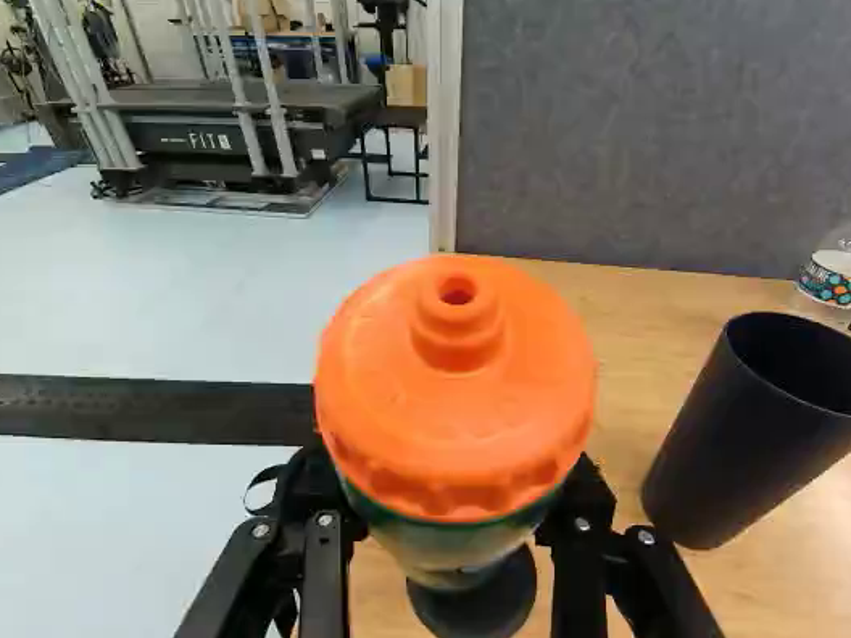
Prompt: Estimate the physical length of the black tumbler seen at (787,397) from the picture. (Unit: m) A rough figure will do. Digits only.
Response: 0.18

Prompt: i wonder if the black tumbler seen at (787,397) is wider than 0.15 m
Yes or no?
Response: No.

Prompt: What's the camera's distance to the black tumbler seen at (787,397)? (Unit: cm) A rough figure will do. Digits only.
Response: 19

